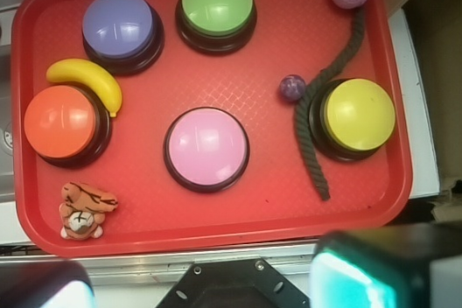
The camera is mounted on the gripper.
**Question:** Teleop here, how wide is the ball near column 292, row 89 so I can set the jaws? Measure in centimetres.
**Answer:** My estimate is 2.7 cm.

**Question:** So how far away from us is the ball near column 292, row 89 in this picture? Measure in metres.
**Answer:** I'd estimate 0.289 m.

